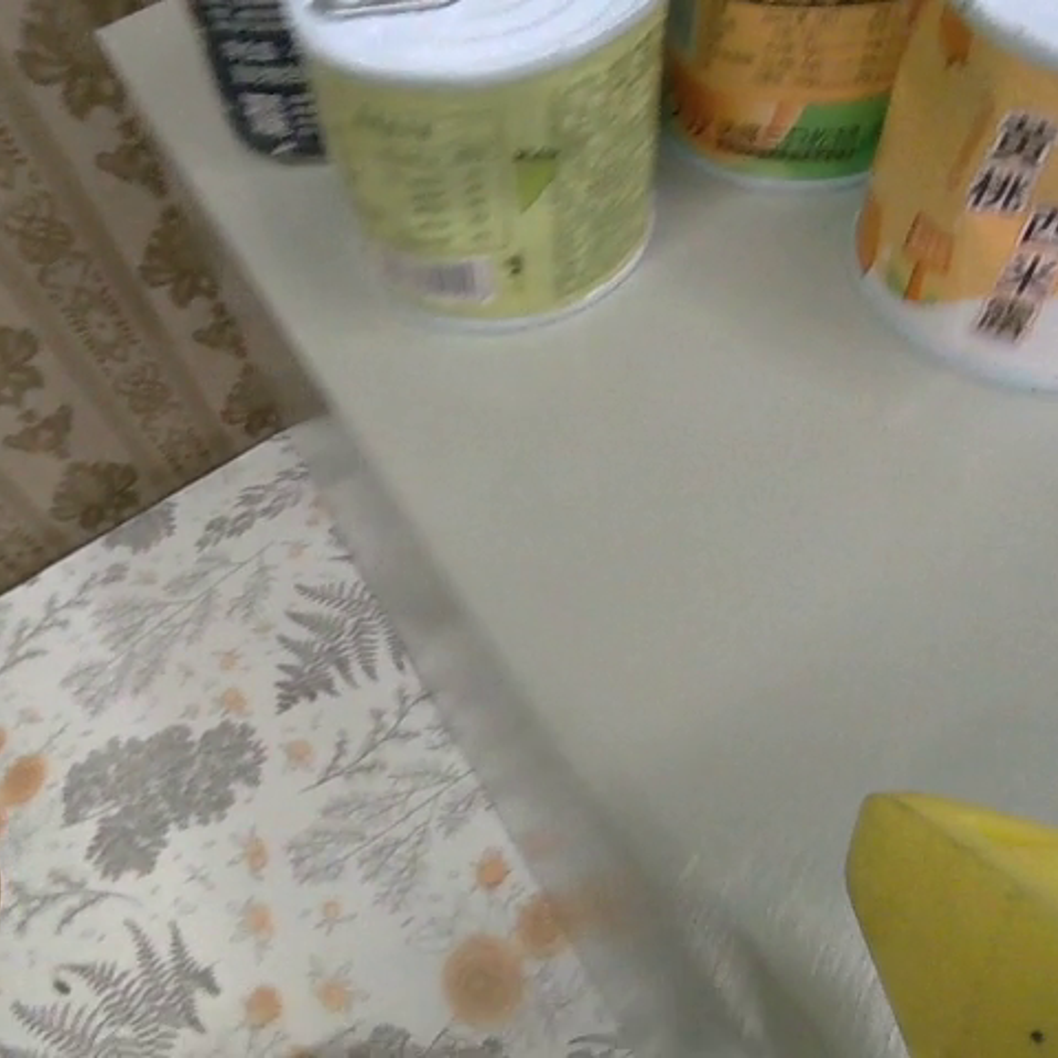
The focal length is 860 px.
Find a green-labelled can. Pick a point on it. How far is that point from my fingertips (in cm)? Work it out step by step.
Where the fingertips would meet: pixel (420, 844), depth ≈ 9.4 cm
Green-labelled can: pixel (486, 155), depth ≈ 15.8 cm
Forward = object depth - fingertip depth = 15.8 - 9.4 = 6.4 cm
Right of the fingertips ≈ 1.3 cm
Down from the fingertips ≈ -10.4 cm
Distance = √(forward² + right² + down²) = √(6.4² + 1.3² + (-10.4)²) = 12.3 cm
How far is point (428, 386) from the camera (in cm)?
19.0
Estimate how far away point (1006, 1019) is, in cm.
7.0
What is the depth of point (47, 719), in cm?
56.4
